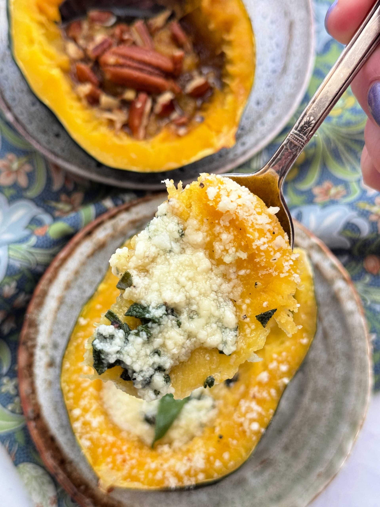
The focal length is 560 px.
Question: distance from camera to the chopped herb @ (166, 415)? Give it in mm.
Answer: 230mm

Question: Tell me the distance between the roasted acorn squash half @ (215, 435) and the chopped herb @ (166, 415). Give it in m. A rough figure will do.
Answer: 0.02m

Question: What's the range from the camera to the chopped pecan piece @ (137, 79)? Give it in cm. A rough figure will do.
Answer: 25cm

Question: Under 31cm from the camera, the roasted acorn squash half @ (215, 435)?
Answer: yes

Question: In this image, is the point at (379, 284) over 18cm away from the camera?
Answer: yes

